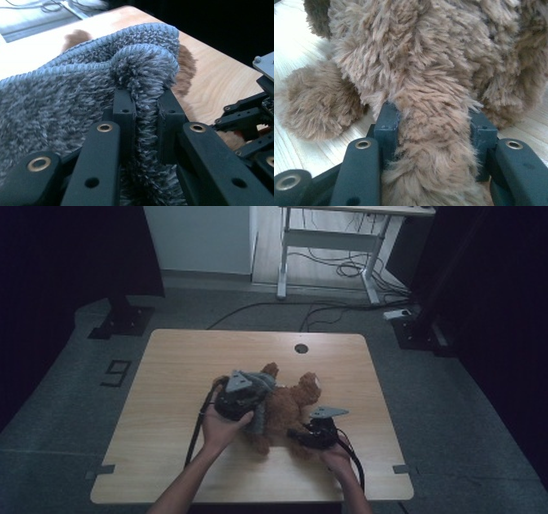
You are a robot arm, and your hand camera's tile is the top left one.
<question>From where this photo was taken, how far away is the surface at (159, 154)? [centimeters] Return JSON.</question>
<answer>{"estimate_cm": 8.9}</answer>
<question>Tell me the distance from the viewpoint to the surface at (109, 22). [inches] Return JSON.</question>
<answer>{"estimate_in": 20.0}</answer>
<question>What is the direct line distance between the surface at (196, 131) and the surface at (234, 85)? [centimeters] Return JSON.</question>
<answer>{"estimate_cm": 36.0}</answer>
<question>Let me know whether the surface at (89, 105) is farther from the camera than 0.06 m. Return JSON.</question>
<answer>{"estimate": true}</answer>
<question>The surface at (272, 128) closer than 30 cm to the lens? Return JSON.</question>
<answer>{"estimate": true}</answer>
